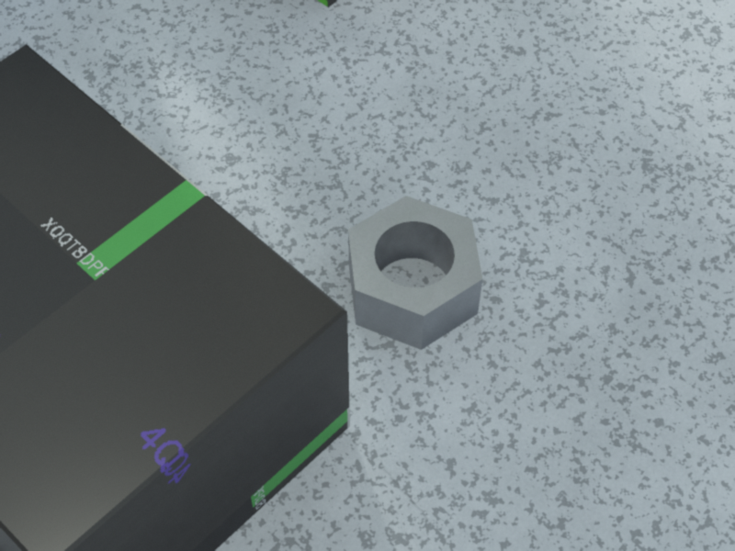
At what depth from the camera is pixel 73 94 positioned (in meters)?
0.303

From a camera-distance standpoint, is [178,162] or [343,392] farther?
[178,162]

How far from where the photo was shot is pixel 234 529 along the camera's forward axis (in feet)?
0.984

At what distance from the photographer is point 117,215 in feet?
0.932

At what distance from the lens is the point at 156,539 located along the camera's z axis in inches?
10.60

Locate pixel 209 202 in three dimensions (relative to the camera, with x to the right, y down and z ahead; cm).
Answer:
(-3.5, -1.6, 28.6)

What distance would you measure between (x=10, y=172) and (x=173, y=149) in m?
0.080

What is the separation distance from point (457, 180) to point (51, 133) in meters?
0.117

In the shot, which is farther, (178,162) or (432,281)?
(178,162)

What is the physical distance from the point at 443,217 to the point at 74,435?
0.119 metres

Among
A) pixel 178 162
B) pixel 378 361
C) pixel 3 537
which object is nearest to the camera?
pixel 3 537

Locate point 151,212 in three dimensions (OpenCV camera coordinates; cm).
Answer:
(-4.8, -1.4, 28.5)

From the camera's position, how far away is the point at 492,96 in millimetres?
376

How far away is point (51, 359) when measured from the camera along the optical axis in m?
0.264

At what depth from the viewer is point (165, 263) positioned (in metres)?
0.277

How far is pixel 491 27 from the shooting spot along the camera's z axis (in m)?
0.391

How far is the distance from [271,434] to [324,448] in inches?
1.32

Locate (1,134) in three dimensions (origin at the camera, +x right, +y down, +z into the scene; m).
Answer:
(-0.085, -0.033, 0.297)

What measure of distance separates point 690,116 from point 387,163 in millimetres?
90

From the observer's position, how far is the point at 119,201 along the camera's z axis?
28.6 centimetres

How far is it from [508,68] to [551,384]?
0.350ft

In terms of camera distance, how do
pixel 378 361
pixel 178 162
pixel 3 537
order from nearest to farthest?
pixel 3 537, pixel 378 361, pixel 178 162

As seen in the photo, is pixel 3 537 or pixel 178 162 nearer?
pixel 3 537
